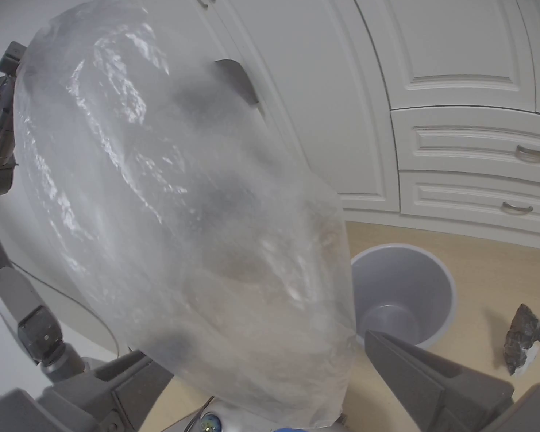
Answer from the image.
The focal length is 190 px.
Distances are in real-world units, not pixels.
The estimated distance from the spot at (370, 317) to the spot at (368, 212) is 42 cm.
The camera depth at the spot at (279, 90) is 59 cm.
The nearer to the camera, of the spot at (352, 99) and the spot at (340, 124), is the spot at (352, 99).
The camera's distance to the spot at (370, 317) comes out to 46 cm.
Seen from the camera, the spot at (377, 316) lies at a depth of 45 cm.
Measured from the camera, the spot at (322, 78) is 48 cm away.
